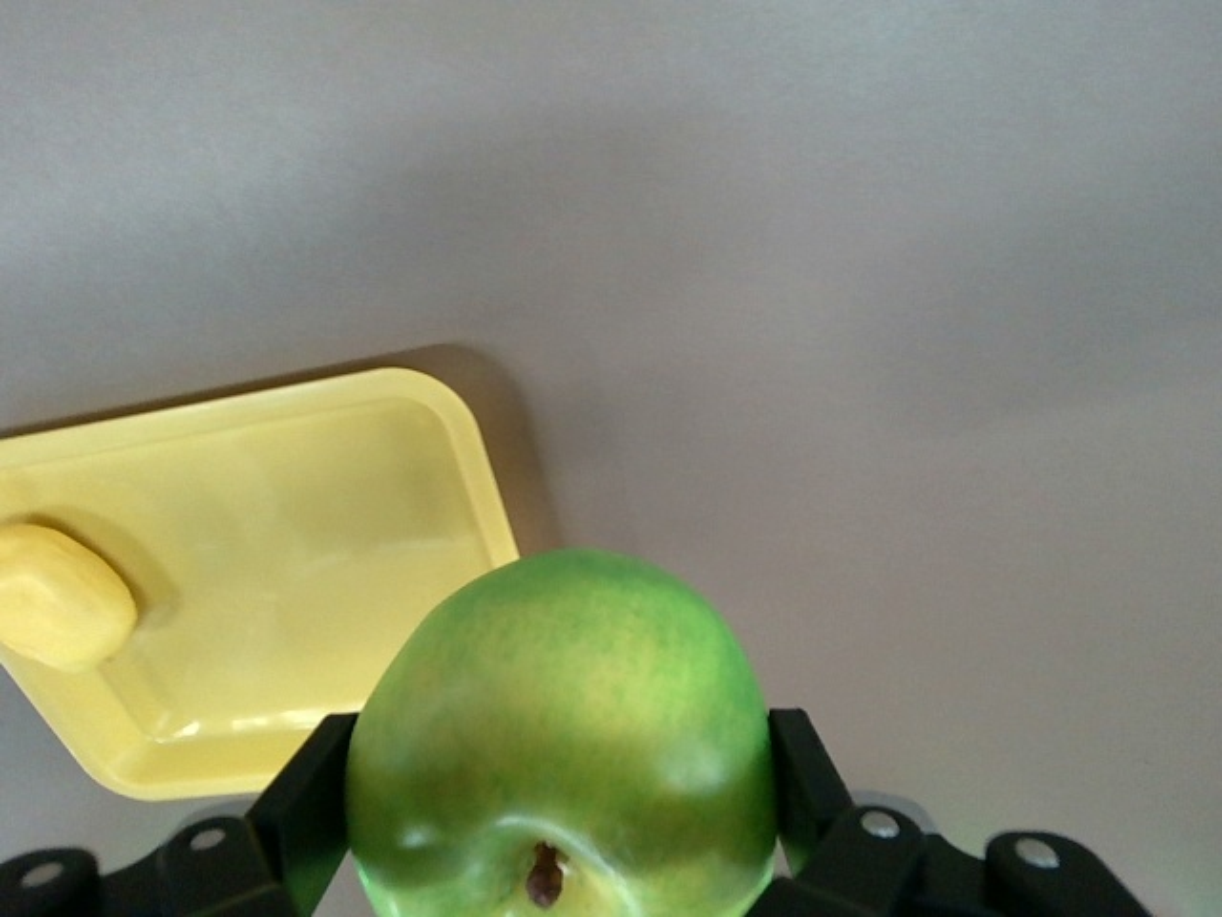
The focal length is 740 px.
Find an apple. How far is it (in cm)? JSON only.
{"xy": [562, 755], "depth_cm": 11.4}
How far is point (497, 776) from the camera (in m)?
0.114
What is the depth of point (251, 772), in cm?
48.0
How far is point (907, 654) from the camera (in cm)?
42.8
